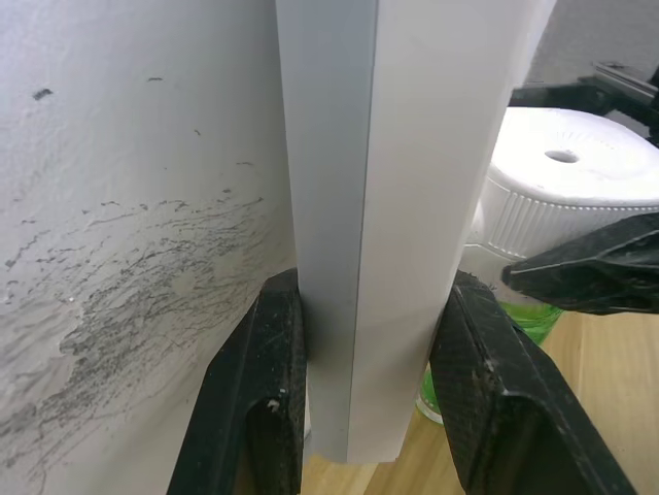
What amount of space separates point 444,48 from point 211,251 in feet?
0.39

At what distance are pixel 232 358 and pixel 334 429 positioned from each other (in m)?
0.05

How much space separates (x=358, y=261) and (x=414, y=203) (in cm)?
1.3

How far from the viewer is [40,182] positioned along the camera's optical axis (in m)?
0.09

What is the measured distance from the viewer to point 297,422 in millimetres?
64

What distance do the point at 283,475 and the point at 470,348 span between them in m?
0.04

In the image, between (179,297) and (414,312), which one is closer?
(414,312)

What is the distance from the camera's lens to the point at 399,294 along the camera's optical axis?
71 millimetres

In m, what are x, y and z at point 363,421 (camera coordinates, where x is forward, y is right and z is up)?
(0.099, 0.010, -0.044)

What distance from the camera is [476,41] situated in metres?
0.05

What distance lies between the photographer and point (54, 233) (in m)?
0.10

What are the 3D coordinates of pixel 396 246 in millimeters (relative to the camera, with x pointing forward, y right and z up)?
(65, 11, -1)

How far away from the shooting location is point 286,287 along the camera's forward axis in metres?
0.08

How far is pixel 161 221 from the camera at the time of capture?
124 mm

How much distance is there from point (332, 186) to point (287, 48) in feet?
0.06

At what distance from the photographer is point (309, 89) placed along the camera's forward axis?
5.6 cm

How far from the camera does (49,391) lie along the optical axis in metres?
0.12

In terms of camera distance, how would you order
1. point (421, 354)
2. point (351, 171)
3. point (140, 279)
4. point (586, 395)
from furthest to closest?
point (586, 395), point (140, 279), point (421, 354), point (351, 171)

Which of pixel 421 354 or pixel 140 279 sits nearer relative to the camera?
pixel 421 354

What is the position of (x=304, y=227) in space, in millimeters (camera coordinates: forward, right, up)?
(67, -3, 2)

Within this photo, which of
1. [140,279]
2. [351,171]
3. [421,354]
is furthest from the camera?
[140,279]

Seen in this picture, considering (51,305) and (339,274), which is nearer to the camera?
(339,274)

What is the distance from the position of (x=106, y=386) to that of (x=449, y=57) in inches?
5.61
